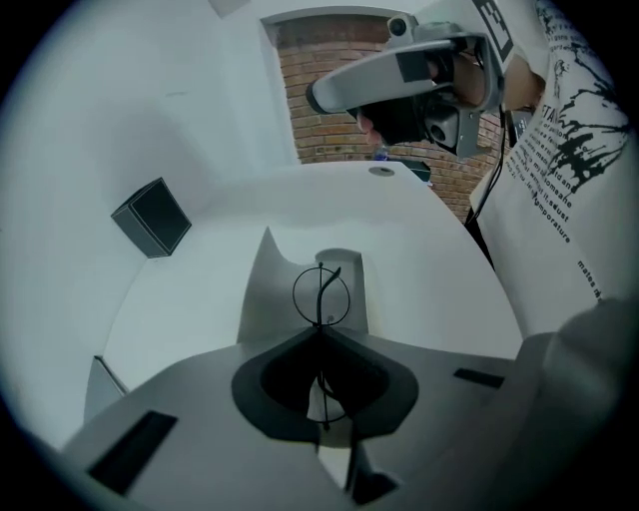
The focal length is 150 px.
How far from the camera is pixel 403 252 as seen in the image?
18.1 cm

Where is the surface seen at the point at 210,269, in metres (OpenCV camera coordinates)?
(-0.159, 0.021, 0.191)

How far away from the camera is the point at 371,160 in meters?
0.889

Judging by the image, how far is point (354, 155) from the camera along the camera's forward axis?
876 mm

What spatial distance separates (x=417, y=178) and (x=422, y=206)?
0.498ft

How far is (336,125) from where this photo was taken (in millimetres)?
732

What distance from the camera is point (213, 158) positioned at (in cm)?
40.3

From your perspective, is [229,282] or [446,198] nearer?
[229,282]

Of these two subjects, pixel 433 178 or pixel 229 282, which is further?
pixel 433 178

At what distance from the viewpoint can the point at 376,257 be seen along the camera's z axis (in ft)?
0.589

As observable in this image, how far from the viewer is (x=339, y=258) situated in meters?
0.183

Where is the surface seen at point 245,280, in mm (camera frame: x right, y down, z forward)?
(-92, 32, 175)

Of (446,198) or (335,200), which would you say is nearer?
(335,200)

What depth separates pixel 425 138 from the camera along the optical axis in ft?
0.393

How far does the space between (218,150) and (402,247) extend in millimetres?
645

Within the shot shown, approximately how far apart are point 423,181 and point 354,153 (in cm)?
48.3

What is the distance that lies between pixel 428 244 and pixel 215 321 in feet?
0.949
